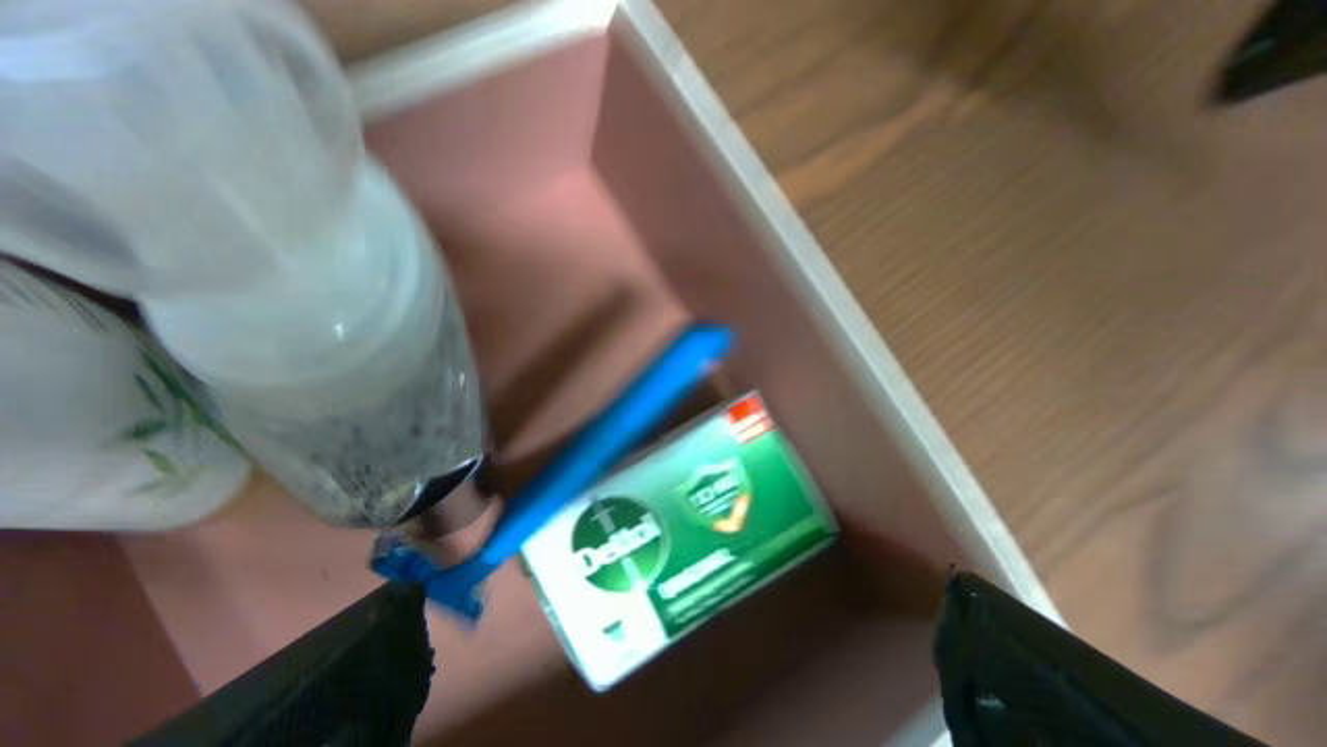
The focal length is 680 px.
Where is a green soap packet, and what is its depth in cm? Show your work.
Position in the image: (708, 517)
Edges: (552, 619), (797, 458)
Apparent span = sqrt((797 - 552)^2 + (619 - 458)^2) = 293 px
True span ≈ 8.9 cm
Depth = focal length * true span / apparent span = 680 * 8.9 / 293 = 20.7 cm
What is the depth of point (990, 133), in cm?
29.3
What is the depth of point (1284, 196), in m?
0.320
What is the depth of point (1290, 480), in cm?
28.2
